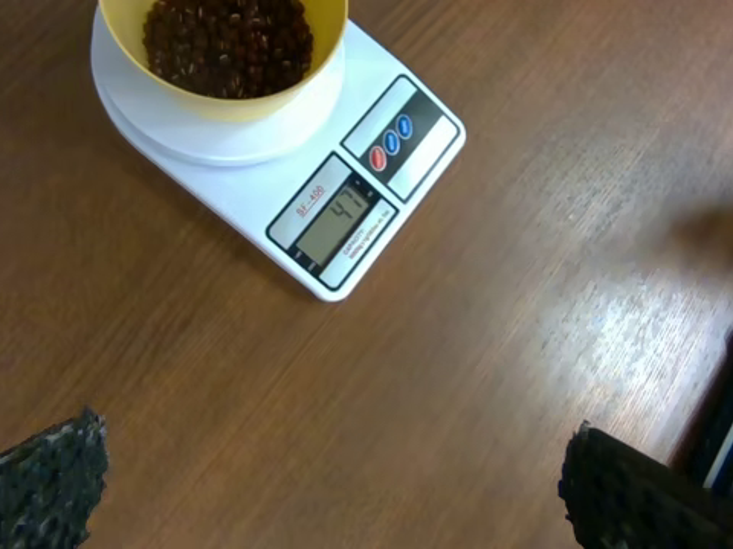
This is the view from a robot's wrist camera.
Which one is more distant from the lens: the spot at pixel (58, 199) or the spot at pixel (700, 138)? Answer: The spot at pixel (700, 138).
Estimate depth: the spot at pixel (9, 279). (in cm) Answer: 26.9 centimetres.
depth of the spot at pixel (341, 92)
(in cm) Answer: 30.9 centimetres.
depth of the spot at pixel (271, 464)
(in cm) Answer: 28.7 centimetres.
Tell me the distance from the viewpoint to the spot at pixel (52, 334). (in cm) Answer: 26.9 centimetres.
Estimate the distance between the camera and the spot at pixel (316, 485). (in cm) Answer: 29.1 centimetres.
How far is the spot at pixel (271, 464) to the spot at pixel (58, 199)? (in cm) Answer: 20.0 centimetres.
